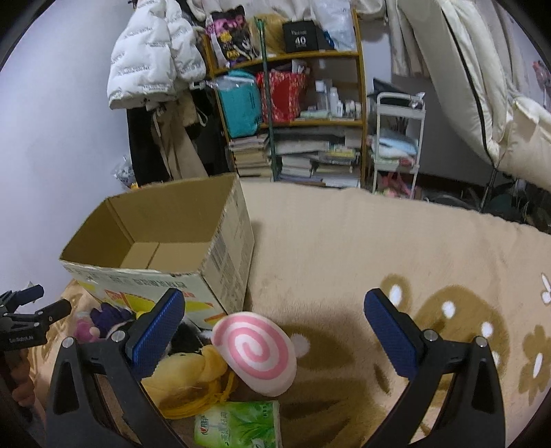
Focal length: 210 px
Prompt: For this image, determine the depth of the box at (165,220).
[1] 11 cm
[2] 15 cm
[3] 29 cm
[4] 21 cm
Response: 3

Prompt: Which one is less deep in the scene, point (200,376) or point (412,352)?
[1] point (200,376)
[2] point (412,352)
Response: 2

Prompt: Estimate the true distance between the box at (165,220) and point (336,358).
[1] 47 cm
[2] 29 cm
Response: 2

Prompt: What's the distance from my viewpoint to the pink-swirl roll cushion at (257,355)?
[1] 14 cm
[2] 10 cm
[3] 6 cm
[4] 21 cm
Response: 1

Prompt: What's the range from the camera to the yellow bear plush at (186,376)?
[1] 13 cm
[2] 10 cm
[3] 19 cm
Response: 1

